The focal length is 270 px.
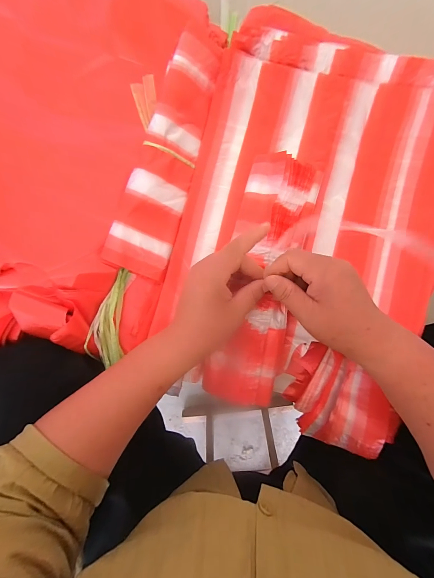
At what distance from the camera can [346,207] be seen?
1.126 ft

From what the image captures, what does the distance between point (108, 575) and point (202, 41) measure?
56.0 cm

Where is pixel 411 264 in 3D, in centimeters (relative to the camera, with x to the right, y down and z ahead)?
(23.9, -3.0, 32.6)

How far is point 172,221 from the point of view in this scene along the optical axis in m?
0.35

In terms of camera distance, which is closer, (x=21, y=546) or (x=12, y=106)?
(x=21, y=546)

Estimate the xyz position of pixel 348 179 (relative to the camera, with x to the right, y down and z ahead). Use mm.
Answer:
(171, -143, 346)

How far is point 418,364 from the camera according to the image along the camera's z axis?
24.0cm

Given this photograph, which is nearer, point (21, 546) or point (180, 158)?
point (21, 546)

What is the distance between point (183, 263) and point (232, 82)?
0.24 m

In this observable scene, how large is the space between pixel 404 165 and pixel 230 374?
340 millimetres

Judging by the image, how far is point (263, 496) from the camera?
28.1 centimetres

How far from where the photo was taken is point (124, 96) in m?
0.36

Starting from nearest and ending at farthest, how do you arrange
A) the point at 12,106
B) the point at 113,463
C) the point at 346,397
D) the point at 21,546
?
the point at 21,546 → the point at 113,463 → the point at 346,397 → the point at 12,106

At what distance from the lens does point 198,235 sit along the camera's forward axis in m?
0.35

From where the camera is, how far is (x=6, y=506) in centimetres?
22.4

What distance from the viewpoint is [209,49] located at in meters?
0.34

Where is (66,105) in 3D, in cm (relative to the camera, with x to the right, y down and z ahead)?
(-20.5, -25.0, 36.2)

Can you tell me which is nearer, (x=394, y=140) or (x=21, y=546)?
(x=21, y=546)

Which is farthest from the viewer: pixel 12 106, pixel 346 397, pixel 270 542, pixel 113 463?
pixel 12 106

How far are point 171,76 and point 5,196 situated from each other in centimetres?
27.0

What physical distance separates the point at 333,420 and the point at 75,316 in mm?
350

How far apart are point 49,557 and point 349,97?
560mm

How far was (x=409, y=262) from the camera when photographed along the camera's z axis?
0.33 m
